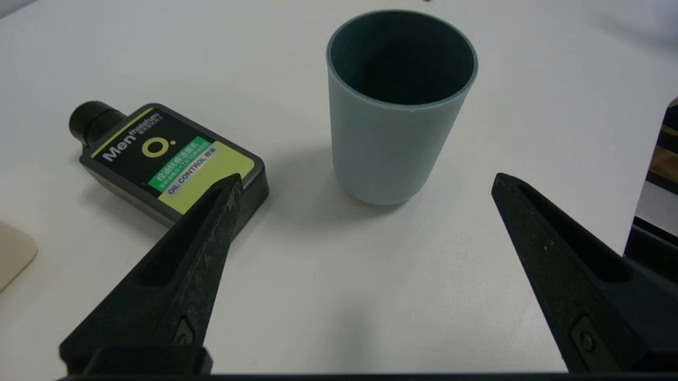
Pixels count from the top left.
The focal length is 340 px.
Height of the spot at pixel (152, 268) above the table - 5.4 in
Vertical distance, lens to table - 8.4 in
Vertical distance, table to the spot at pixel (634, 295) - 5.6 in
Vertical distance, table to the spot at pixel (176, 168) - 1.6 in
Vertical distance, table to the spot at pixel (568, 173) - 0.0 in
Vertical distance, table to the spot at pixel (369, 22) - 3.9 in
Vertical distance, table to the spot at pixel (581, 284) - 5.4 in
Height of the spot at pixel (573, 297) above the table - 5.2 in
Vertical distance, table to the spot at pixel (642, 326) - 5.7 in
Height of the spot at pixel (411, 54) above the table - 3.2 in
